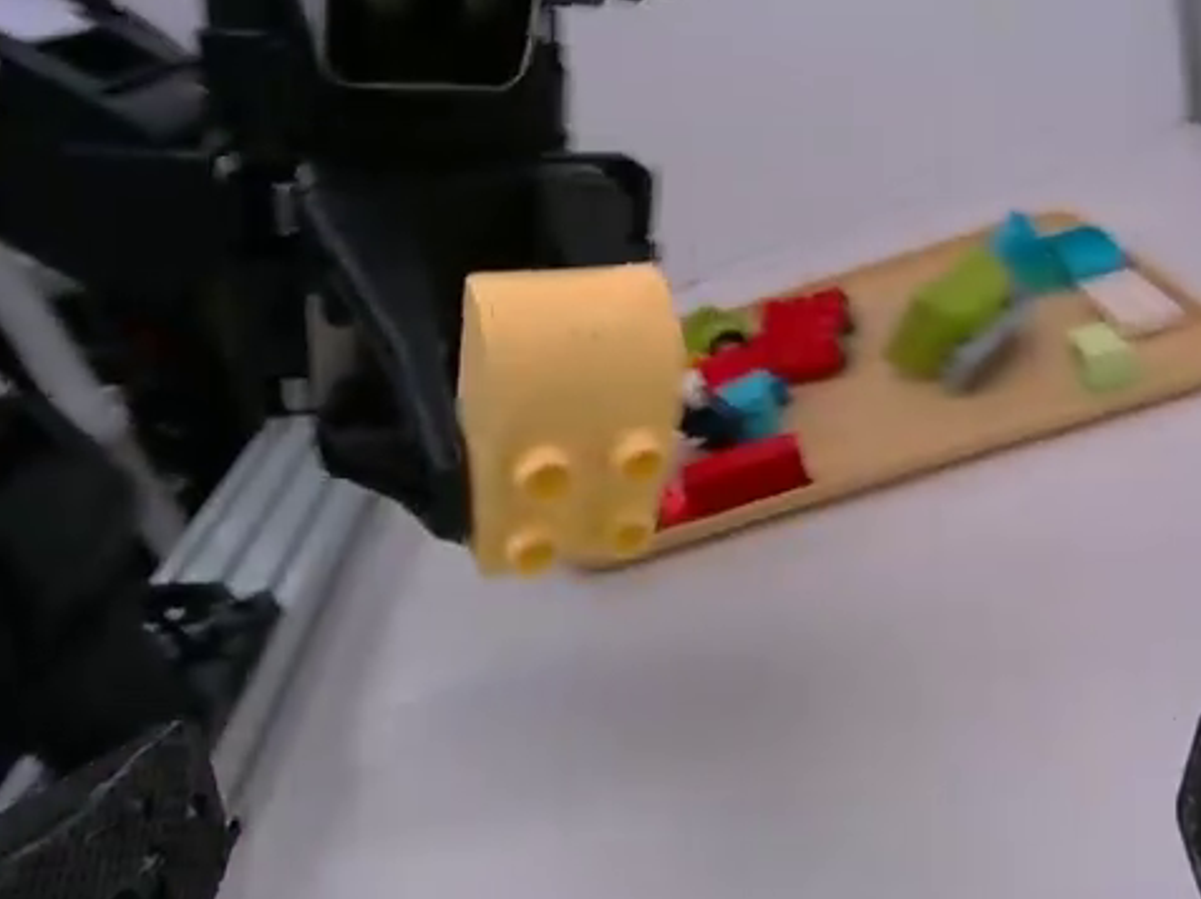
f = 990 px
1. How long does the separate yellow block measure from end to end? Reply in plain English.
close to 4.9 centimeters
2. More than 2 centimeters wide: is that true of the separate yellow block? Answer yes or no.
Yes
3. How far is the separate yellow block from where the picture was taken? Reply in plain English.
Maybe 15.1 centimeters.
